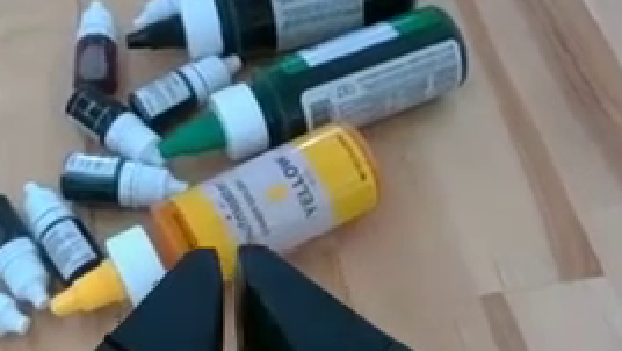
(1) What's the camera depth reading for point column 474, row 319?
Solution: Maybe 272 mm.
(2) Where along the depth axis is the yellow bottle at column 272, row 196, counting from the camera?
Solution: 255 mm or so.
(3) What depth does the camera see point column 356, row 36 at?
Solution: Point column 356, row 36 sits about 293 mm away.
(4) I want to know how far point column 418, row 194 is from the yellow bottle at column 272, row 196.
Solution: About 67 mm, straight-line.
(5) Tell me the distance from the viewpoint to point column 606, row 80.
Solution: The camera is 329 mm from point column 606, row 80.
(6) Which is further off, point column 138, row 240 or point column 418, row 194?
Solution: point column 418, row 194
